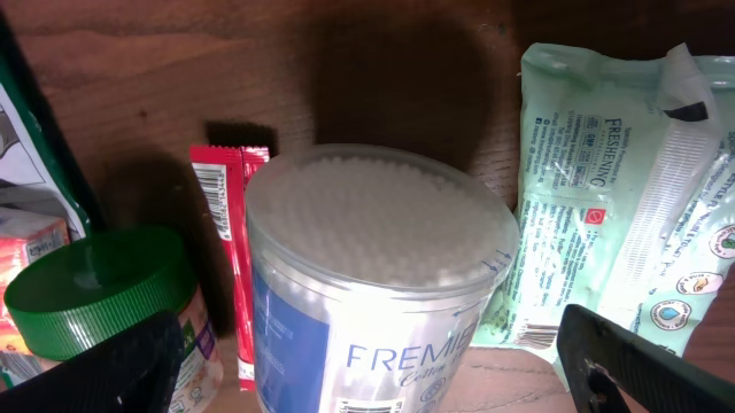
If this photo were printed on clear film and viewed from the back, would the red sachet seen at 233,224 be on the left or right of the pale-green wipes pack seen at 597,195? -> right
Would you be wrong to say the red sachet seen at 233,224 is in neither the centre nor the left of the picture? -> yes
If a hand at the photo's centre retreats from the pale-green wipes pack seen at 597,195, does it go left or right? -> left
